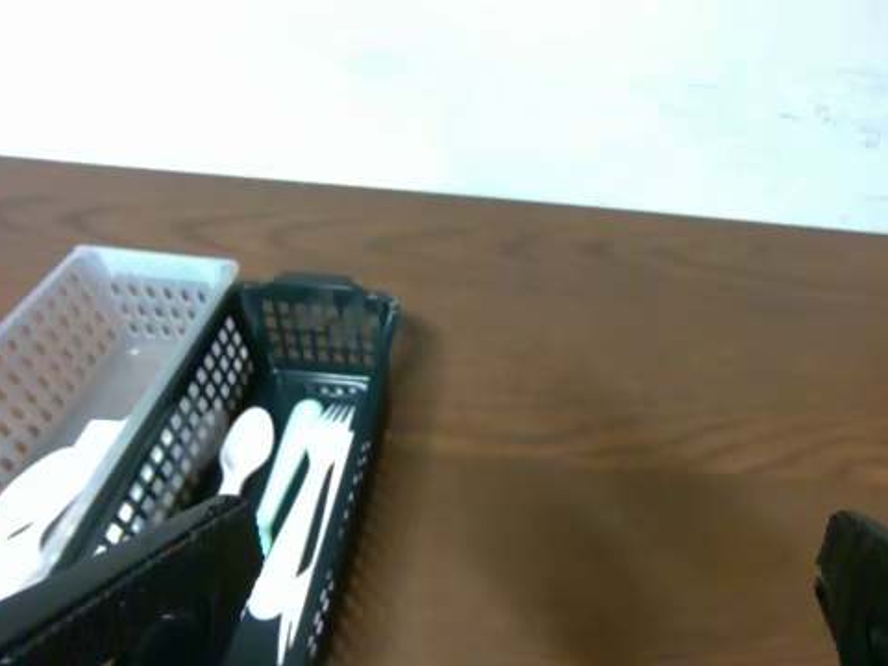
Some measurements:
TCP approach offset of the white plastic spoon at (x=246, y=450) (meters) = 0.273
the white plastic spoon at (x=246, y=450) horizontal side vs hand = left
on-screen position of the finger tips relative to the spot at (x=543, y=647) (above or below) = above
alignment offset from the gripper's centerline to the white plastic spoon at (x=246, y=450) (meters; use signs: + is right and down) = (-0.204, 0.180)
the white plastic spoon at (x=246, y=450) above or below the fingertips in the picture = above
